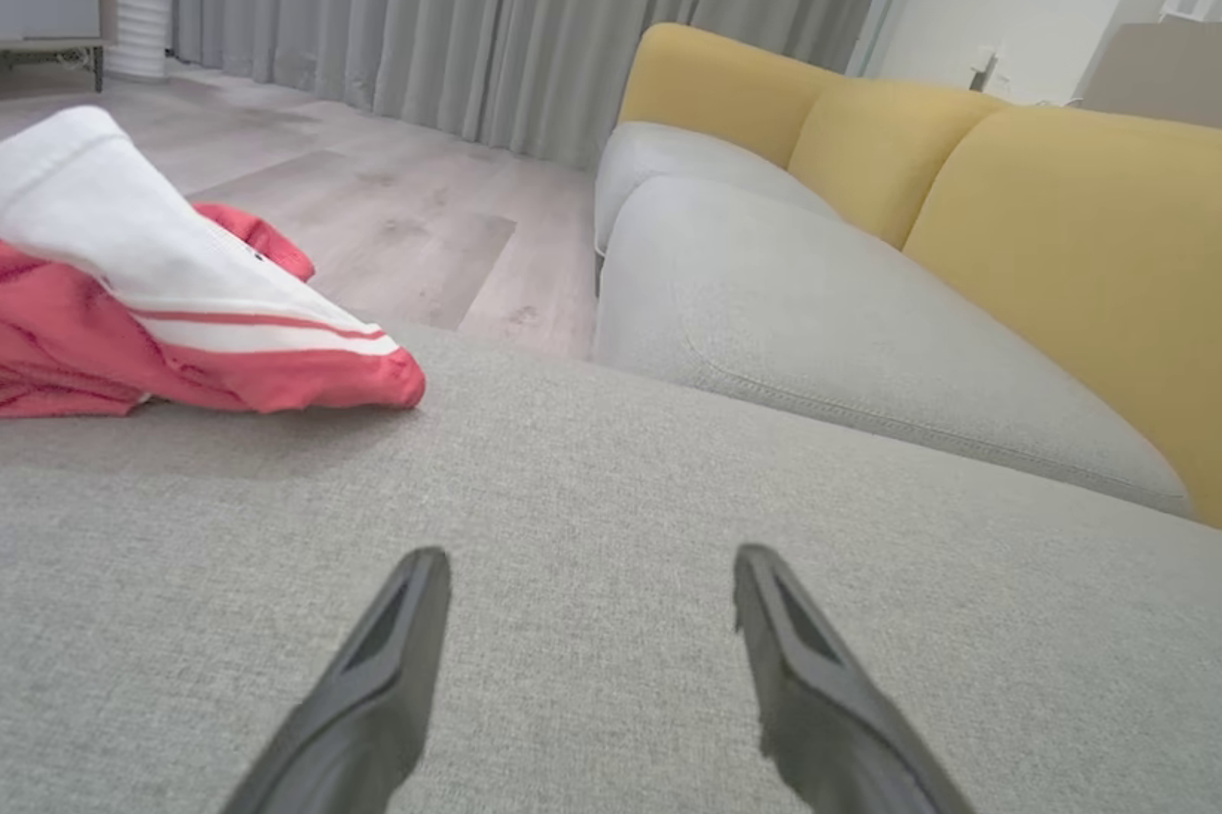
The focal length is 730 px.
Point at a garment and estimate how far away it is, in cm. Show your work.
Position in the image: (29, 289)
Edges: (16, 136), (31, 416)
Size in the image = √((31 - 16)² + (416 - 136)²) = 280 px
Actual size ≈ 9.4 cm
Depth = focal length · actual size / size in the image = 730 · 9.4 / 280 = 24.5 cm
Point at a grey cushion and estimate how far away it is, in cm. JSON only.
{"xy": [770, 308], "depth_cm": 73.0}
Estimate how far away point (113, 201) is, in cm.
23.6
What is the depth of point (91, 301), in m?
0.252
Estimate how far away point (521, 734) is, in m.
0.196
